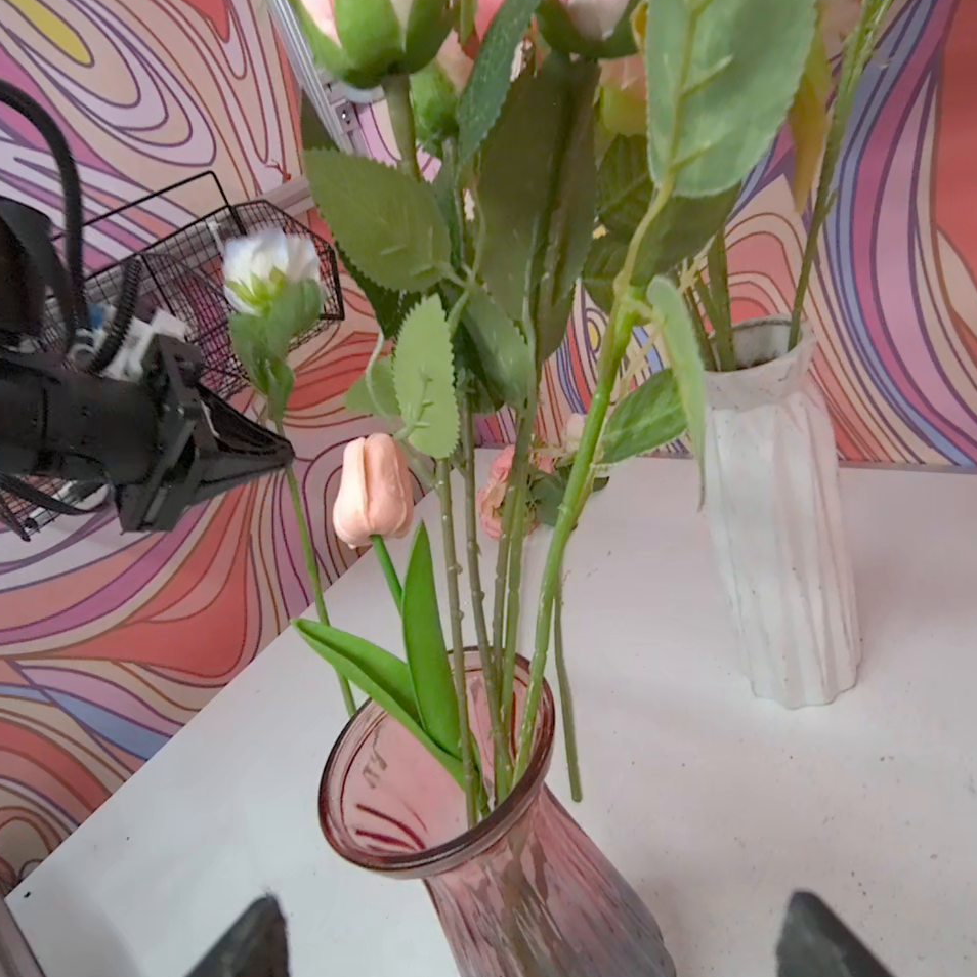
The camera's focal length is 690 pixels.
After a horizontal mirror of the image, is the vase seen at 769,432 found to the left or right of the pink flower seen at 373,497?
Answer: left
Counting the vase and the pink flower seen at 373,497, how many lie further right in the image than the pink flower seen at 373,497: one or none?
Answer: one
